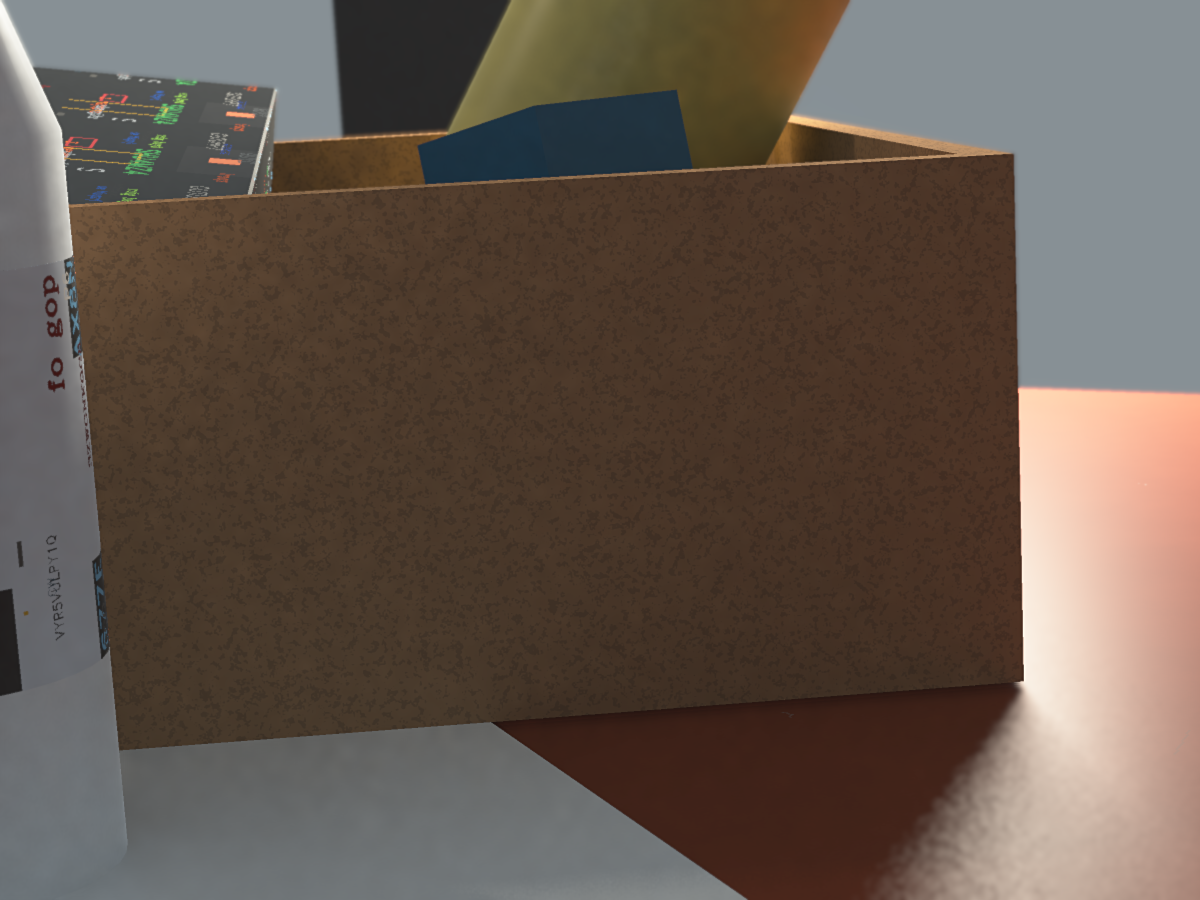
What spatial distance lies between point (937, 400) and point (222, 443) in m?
0.16

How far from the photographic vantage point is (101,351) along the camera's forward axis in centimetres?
48.9

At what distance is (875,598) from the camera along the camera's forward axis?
51.4 cm

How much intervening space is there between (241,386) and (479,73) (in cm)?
21.0

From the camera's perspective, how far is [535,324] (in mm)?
496

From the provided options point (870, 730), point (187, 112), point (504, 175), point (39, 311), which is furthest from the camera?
point (187, 112)

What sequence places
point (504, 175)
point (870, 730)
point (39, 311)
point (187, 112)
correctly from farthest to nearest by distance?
point (187, 112) > point (504, 175) > point (870, 730) > point (39, 311)

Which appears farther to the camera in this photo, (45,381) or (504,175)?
(504,175)

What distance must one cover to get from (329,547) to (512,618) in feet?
0.14

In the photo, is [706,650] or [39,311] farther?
[706,650]

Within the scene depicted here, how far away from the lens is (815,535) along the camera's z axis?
51.0 cm

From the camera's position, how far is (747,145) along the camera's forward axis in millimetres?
660

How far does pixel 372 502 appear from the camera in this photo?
1.639 feet

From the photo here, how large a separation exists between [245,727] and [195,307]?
0.309 feet

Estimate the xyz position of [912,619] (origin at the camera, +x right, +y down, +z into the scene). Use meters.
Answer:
(0.071, 0.038, 0.516)

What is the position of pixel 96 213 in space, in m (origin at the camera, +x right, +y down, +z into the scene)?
(-0.107, -0.050, 0.483)

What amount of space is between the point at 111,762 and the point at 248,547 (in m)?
0.08

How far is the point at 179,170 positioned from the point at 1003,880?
287 mm

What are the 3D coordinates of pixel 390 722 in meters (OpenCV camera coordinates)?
(-0.047, 0.061, 0.509)

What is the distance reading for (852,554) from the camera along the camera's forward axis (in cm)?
51.2

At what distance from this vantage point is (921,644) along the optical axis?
1.696 feet

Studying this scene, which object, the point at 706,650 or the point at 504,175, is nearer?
the point at 706,650

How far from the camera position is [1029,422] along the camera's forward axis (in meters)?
0.85
